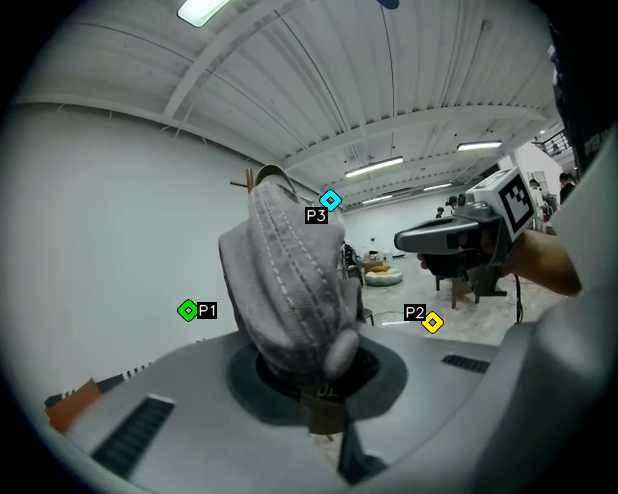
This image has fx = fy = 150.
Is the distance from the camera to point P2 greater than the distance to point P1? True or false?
true
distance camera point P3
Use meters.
about 4.09 m
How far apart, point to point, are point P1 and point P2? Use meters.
about 2.51 m
